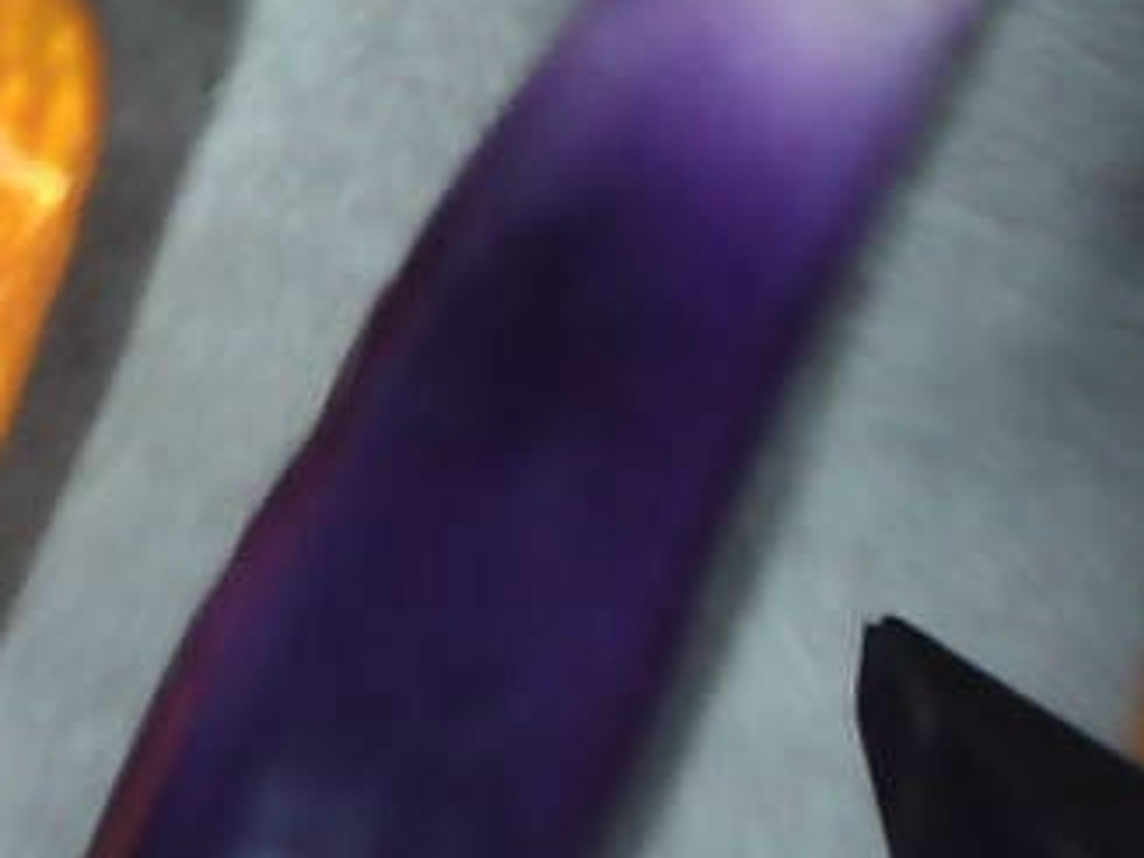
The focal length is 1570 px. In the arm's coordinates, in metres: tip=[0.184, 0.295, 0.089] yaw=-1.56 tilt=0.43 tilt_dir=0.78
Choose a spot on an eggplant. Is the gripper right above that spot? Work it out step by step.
Eggplant: at (411, 695)
Going straight down, the gripper lands at: (531, 576)
Error right in the picture ≈ -0.009 m
Error up in the picture ≈ -0.010 m
Picture right, in the arm's axes = (cos(yaw), sin(yaw)) = (cos(-1.56), sin(-1.56)) = (0.011, -1.000)
Picture up, in the arm's axes = (-sin(yaw), cos(yaw)) = (1.000, 0.011)
Move = error right × picture right + error up × picture up = -0.009 × (0.011, -1.000) + (-0.010) × (1.000, 0.011) = (-0.010, 0.009) m
Goal = tip + move = (0.184, 0.295) + (-0.010, 0.009) = (0.174, 0.304) m
Distance to move = √((-0.010)² + 0.009²) = 0.013 m
Lined up (within 0.02 m)? 0.013 < 0.02, so yes
